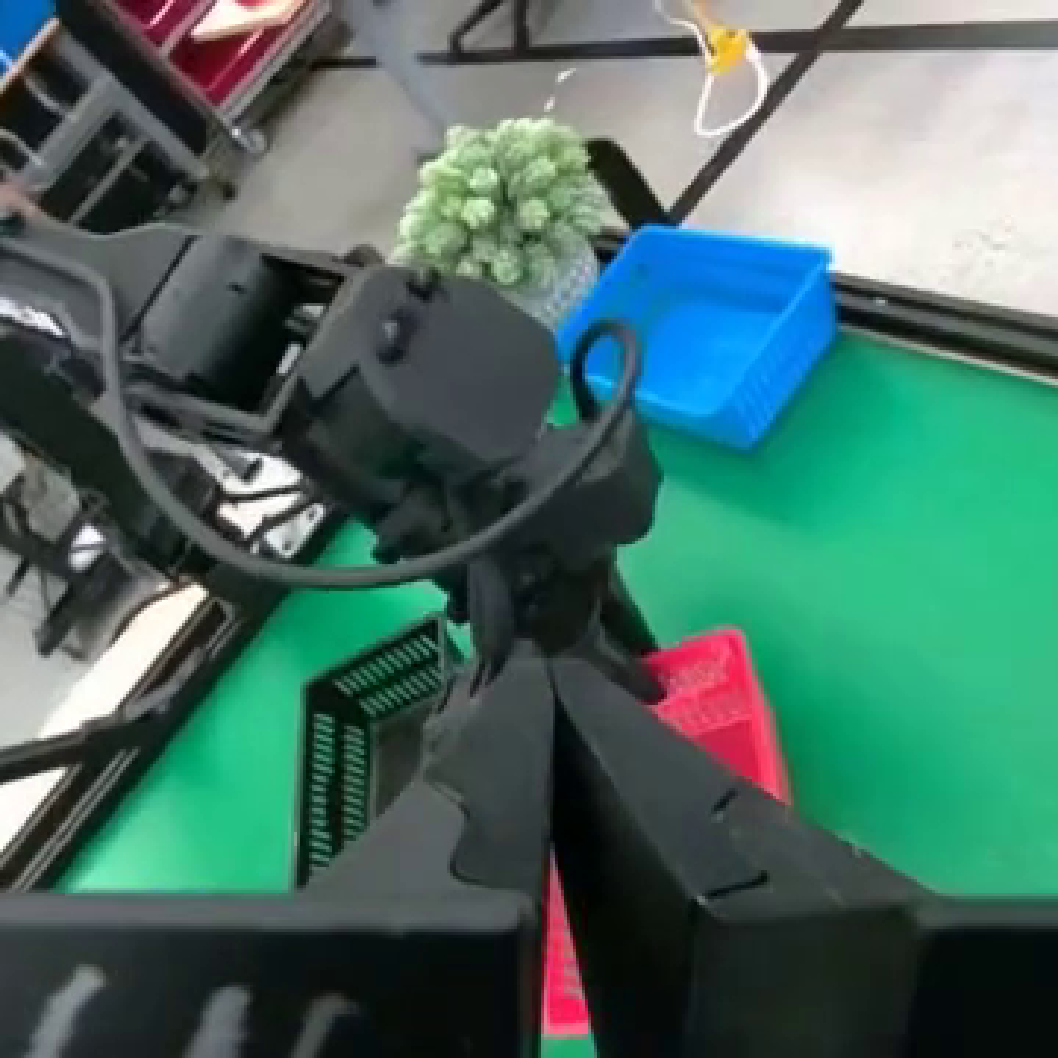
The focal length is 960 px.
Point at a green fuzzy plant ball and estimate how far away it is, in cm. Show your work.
Position in the image: (509, 210)
Endpoints: (421, 178), (603, 223)
Size in the image = sqrt((603 - 421)**2 + (223 - 178)**2) = 187 px
Actual size ~ 12.5 cm
Depth = focal length * actual size / size in the image = 960 * 12.5 / 187 = 64.2 cm
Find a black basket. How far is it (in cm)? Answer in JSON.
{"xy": [371, 700], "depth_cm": 59.3}
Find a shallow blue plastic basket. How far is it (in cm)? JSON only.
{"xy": [724, 295], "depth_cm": 58.5}
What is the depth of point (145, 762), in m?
0.751
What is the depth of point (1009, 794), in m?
0.365
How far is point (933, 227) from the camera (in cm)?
163.4
